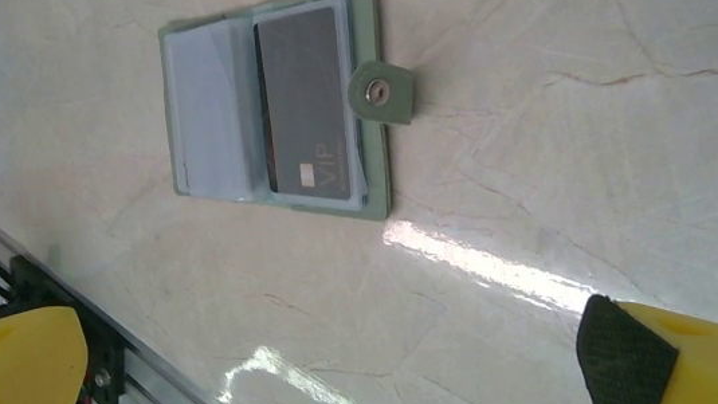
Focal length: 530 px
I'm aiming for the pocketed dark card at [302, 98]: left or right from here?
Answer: left
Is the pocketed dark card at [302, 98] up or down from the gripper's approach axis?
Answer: down
